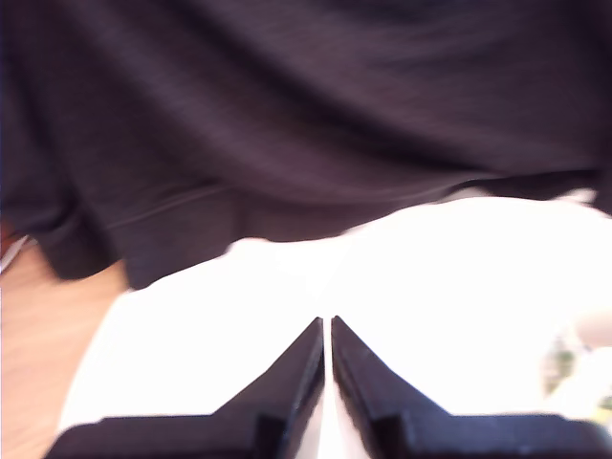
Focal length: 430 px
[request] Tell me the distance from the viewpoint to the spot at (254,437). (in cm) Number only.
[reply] 5.5
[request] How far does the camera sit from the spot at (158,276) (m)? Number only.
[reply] 0.471
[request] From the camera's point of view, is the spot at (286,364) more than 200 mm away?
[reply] no
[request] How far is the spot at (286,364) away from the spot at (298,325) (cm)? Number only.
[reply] 32.2
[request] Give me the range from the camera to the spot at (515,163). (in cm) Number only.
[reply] 51.0
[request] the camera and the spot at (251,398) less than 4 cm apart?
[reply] no
